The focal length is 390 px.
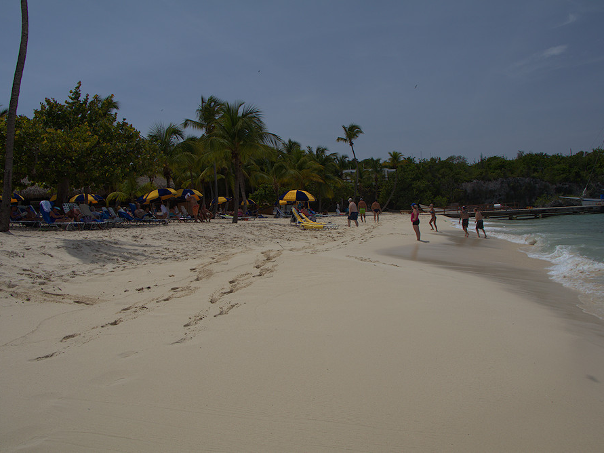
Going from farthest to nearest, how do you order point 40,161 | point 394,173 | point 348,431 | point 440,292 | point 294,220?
point 394,173, point 294,220, point 40,161, point 440,292, point 348,431

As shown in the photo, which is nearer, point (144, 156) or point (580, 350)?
point (580, 350)

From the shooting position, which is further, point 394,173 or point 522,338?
point 394,173

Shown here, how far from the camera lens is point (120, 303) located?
175 inches

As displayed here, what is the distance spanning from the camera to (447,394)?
2289 mm

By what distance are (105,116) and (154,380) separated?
1858 centimetres

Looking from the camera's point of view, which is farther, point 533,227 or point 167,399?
point 533,227

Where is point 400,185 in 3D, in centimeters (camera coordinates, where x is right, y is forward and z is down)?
(1106, 4338, -461)

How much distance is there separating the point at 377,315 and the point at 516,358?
1255 mm

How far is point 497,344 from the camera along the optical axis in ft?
10.1

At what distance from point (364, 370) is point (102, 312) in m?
2.91

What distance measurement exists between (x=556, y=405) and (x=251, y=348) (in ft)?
6.54

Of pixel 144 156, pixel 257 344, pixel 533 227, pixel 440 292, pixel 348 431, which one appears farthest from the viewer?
pixel 533 227

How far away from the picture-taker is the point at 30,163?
13076mm

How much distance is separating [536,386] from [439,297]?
2106 millimetres

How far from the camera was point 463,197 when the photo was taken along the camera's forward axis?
1910 inches

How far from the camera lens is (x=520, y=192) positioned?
49903mm

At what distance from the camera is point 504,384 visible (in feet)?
7.93

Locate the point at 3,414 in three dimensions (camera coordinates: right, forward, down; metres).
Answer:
(-1.60, 2.10, 1.00)

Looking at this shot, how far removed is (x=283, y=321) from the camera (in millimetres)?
3580

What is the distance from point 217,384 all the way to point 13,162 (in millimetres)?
14006

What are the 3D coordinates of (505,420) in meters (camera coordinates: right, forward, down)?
(1.09, 2.05, 1.03)

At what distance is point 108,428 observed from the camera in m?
1.97
